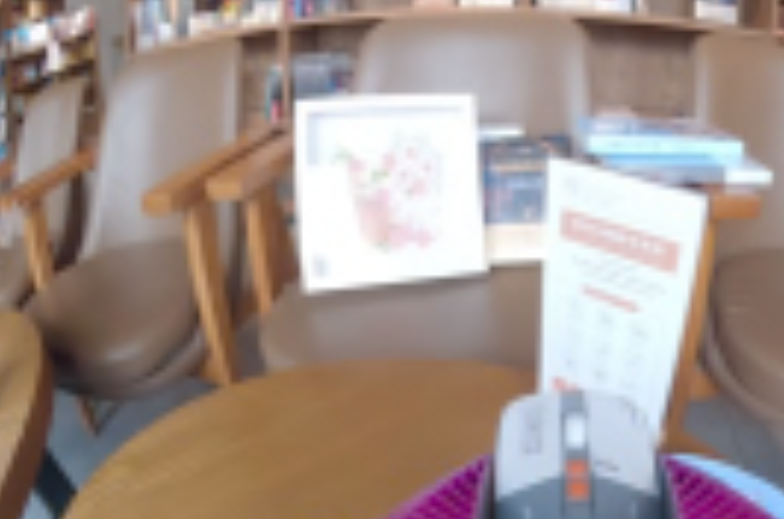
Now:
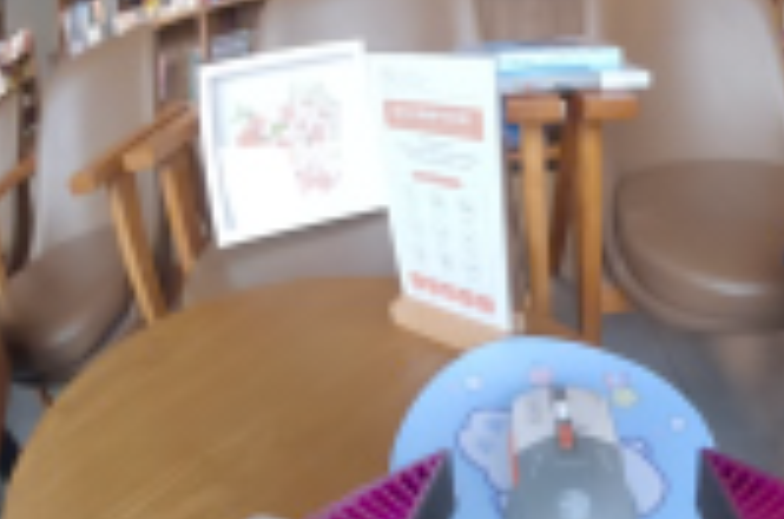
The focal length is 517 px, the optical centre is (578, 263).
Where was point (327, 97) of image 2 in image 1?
[432, 149]
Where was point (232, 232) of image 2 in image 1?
[321, 280]
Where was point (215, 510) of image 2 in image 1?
out of view
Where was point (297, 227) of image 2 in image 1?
[391, 280]
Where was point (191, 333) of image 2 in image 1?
[293, 400]
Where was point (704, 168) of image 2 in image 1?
out of view
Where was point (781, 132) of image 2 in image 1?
out of view
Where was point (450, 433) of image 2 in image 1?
out of view
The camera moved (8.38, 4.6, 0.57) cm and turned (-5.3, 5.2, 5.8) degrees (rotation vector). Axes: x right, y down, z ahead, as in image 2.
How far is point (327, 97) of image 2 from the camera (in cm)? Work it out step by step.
Same point in image 1: (432, 149)
Lens distortion: too large to triangulate
Depth by eye ~ 71.7 cm
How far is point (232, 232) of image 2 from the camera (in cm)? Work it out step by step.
Same point in image 1: (321, 280)
Lens distortion: too large to triangulate
Depth by eye ~ 64.7 cm
